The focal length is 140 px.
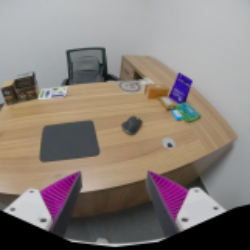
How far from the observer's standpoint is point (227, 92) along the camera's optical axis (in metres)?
0.827

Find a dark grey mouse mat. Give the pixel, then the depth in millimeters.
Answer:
[69, 140], 554 millimeters

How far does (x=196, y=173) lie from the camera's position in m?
0.854

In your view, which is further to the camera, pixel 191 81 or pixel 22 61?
pixel 22 61

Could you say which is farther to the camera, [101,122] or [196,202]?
[101,122]

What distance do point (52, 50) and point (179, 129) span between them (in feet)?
6.182

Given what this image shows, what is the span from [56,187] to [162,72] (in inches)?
56.00

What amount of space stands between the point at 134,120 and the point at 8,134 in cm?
65.9

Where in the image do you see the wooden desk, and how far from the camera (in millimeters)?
(34, 168), 426 millimeters

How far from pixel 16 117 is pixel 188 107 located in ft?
3.485

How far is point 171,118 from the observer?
0.764 metres

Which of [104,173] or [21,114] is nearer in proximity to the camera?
[104,173]

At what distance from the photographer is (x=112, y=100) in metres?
0.819

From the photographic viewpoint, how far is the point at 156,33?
1.538 m

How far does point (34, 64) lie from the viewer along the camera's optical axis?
5.018 feet

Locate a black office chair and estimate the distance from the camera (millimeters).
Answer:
(86, 64), 1191 millimeters

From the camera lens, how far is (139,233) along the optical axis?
0.859 m

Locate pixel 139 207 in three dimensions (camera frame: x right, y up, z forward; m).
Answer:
(0.137, -0.732, 1.048)

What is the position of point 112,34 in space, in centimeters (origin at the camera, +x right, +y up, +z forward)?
(-15.6, 130.5, 165.2)

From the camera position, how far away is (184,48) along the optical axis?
3.836 feet
